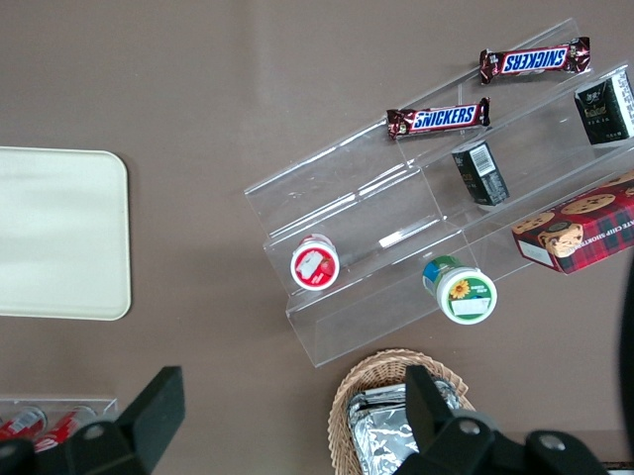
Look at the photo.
Q: Camera-to-surface at (542,237) range? No need to be exact.
A: 37 centimetres
Q: Has the surface at (381,181) got more than 20 centimetres of space between it and the camera?
A: Yes
Q: How far is the surface at (542,237) away from the surface at (389,306)? No need to be exact.
A: 24 centimetres
Q: What's the depth to the surface at (432,206)? No need to be exact.
A: 57 centimetres
